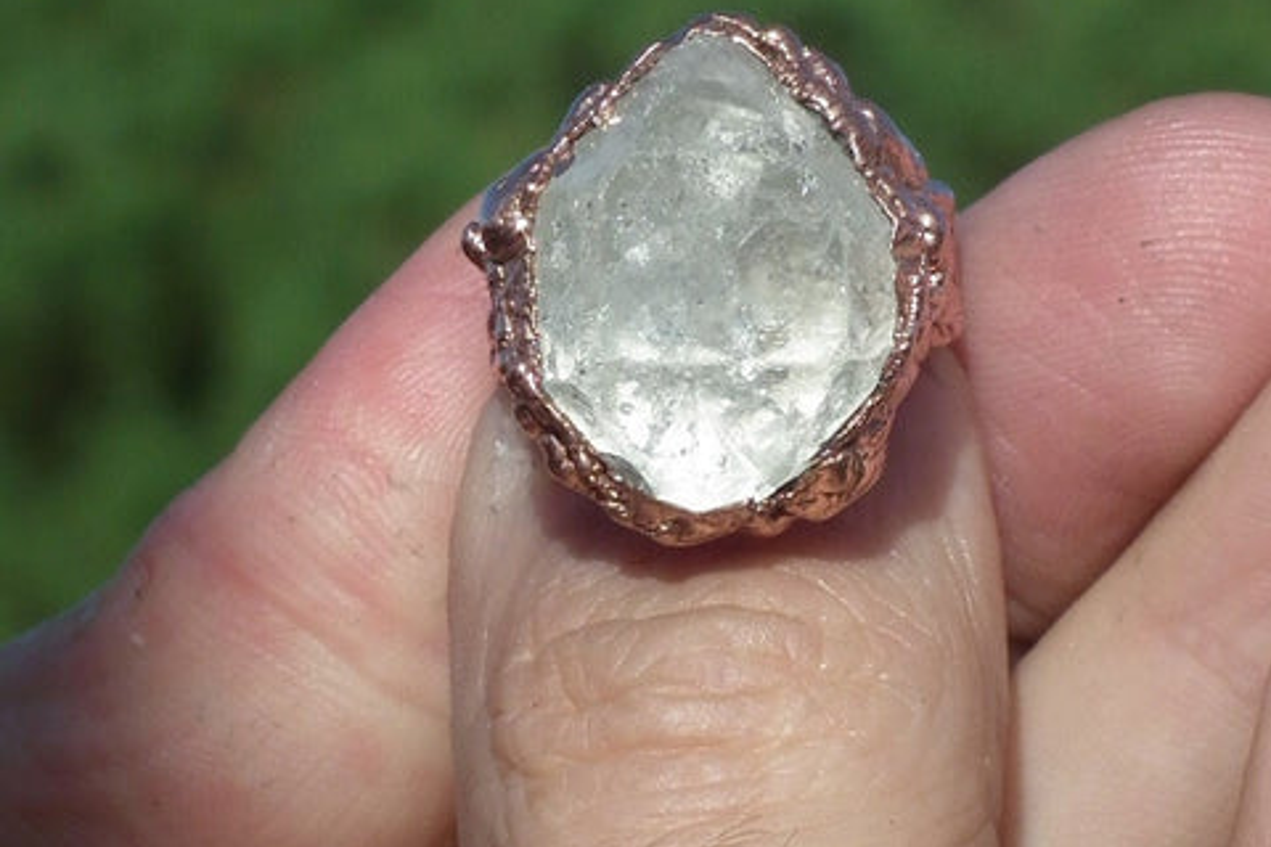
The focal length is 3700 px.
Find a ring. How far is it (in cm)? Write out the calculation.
Position in the image: (718, 284)
Endpoints: (665, 538), (771, 30)
Size in the image = sqrt((771 - 665)^2 + (538 - 30)^2) = 519 px
True size: about 2.1 cm
Distance = focal length * true size / size in the image = 3700 * 2.1 / 519 = 15.0 cm
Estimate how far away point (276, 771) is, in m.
0.176
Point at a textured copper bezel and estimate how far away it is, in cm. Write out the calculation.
Position in the image: (909, 252)
Endpoints: (528, 432), (920, 157)
Size in the image = sqrt((920 - 528)^2 + (432 - 157)^2) = 479 px
True size: about 2.0 cm
Distance = focal length * true size / size in the image = 3700 * 2.0 / 479 = 15.4 cm
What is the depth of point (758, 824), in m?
0.143
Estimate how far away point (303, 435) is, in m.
0.176
